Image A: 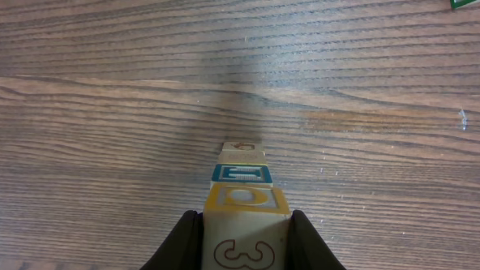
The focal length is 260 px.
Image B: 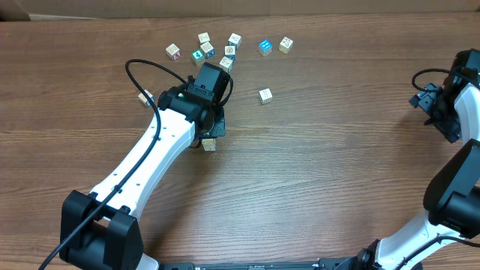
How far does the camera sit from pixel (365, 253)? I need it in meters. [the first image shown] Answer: About 0.228 m from the camera.
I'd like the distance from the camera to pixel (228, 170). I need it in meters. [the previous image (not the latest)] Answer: Estimated at 0.140 m.
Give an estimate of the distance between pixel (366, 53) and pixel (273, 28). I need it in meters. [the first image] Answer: Somewhere around 0.074 m.
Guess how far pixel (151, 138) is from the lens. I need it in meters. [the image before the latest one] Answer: Around 0.212 m.
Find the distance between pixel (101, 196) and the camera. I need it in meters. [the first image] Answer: The depth is 0.221 m.
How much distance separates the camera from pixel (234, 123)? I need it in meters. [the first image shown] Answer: Estimated at 0.210 m.
